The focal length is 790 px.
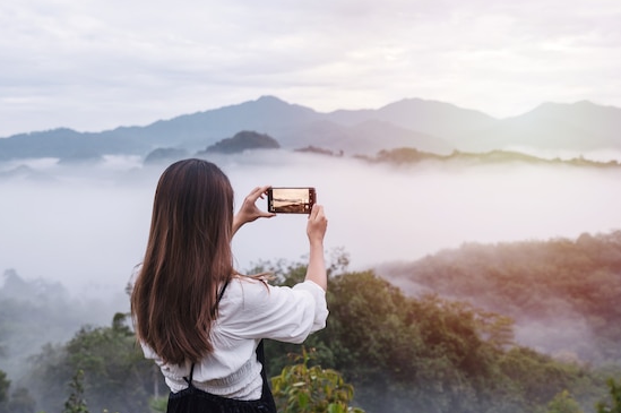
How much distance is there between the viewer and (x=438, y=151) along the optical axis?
6434 mm

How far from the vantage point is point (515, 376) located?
5.75m

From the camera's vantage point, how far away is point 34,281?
5.99m

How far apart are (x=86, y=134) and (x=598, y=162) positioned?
13.6 feet

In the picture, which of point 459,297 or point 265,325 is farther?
point 459,297

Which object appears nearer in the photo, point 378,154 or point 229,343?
point 229,343

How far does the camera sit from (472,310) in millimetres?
5879

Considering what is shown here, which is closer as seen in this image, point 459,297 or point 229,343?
point 229,343

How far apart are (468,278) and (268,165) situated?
179 cm

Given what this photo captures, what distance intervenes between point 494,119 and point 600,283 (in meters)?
1.48

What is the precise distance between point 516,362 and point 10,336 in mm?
3774

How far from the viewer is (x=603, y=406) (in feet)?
15.9

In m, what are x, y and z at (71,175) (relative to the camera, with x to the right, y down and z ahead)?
(-1.97, -0.25, 6.55)

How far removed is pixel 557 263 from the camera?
19.3 ft

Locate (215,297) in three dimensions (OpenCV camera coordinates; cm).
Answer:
(-16, 15, 135)

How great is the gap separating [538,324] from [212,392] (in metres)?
4.83

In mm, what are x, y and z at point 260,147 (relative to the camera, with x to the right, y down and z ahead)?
(-407, -481, 6483)

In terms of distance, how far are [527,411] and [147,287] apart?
483 centimetres

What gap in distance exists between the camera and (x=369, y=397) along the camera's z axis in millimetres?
5758

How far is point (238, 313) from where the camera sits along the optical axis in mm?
1361

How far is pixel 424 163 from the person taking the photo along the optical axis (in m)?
6.30
